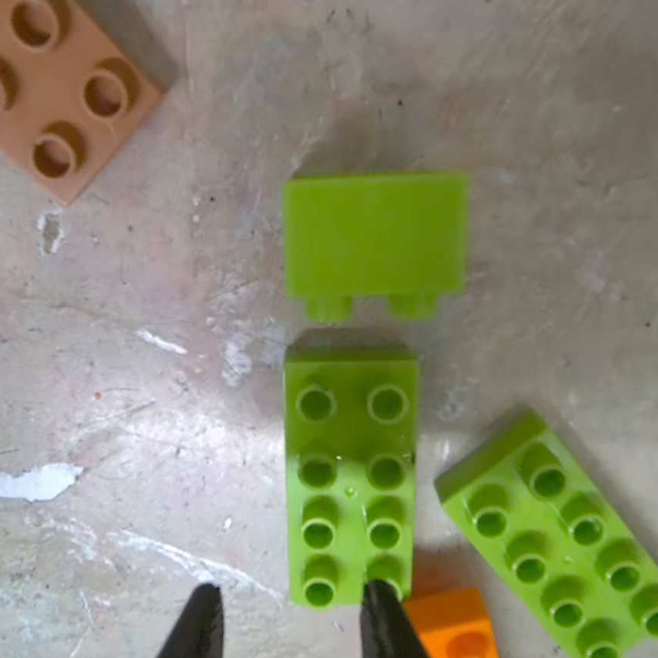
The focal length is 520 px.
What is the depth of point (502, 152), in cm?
11.5
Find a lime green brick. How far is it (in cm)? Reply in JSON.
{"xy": [522, 500], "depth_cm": 12.6}
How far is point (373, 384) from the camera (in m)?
0.12
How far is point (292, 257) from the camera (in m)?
0.09
